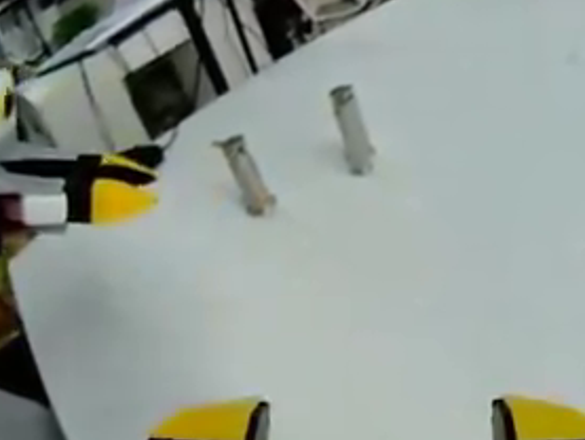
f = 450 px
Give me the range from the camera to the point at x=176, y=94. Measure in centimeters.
Roughly 250.4 centimeters from the viewpoint.
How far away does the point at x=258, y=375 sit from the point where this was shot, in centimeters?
24.2 centimeters, roughly.
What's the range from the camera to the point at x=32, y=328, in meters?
The point at x=32, y=328 sits about 0.359 meters away.
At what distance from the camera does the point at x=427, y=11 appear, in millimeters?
Looks like 688 millimeters.
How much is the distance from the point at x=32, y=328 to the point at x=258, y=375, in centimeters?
Roughly 25.4 centimeters in a straight line.
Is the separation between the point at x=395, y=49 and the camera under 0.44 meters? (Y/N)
N.
